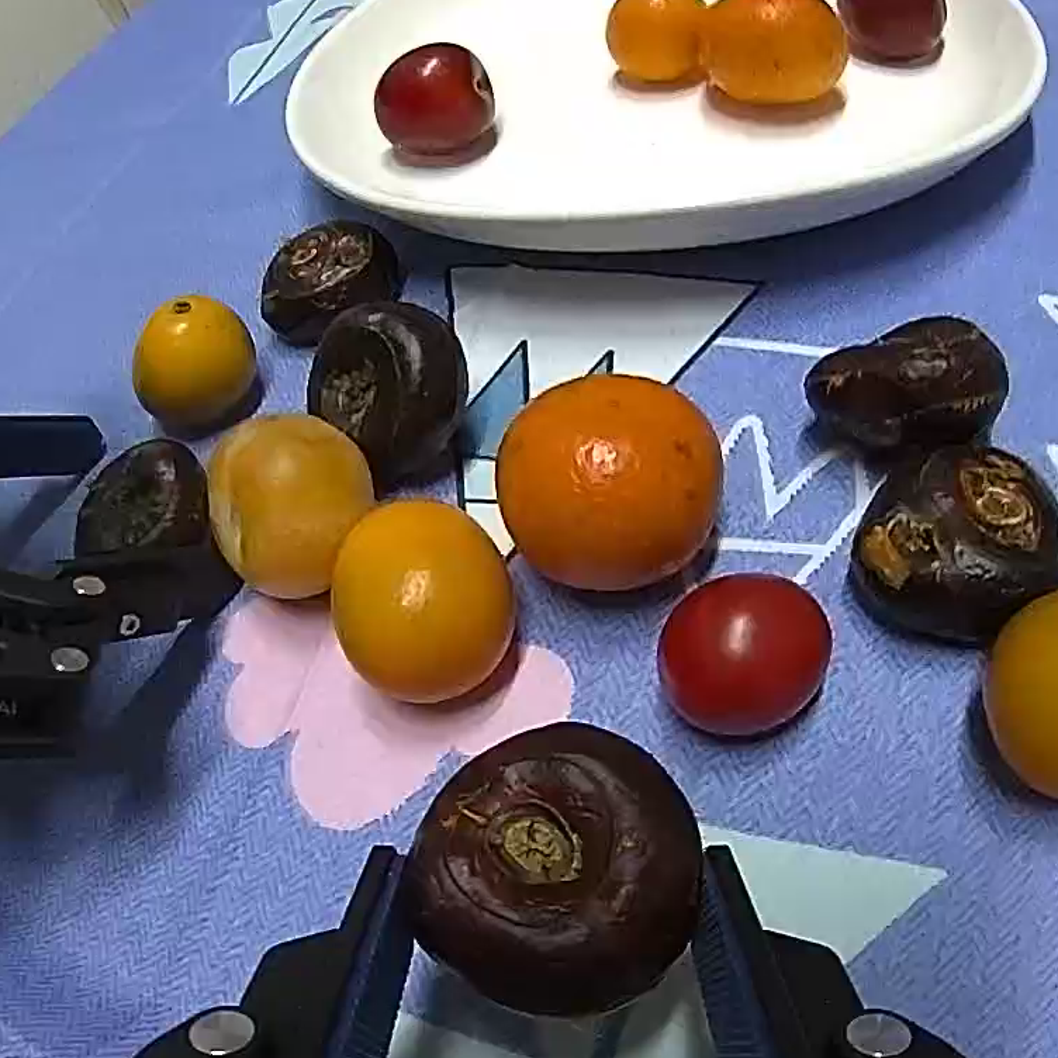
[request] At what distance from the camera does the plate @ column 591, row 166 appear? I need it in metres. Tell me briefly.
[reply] In camera coordinates, the plate @ column 591, row 166 has a depth of 0.234 m.
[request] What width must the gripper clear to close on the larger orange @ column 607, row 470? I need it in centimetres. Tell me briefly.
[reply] The real width of the larger orange @ column 607, row 470 is roughly 4.2 cm.
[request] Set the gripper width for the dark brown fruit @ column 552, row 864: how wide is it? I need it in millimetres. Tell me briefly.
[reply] The dark brown fruit @ column 552, row 864 is approximately 39 mm in width.
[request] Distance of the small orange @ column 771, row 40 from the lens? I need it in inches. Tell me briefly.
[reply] The estimated depth of the small orange @ column 771, row 40 from the camera is 7.9 in.
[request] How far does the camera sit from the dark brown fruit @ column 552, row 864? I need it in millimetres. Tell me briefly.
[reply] The distance between the lens and the dark brown fruit @ column 552, row 864 is 110 mm.
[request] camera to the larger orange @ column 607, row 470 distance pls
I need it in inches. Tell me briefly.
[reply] The larger orange @ column 607, row 470 sits 6.0 in from the camera.
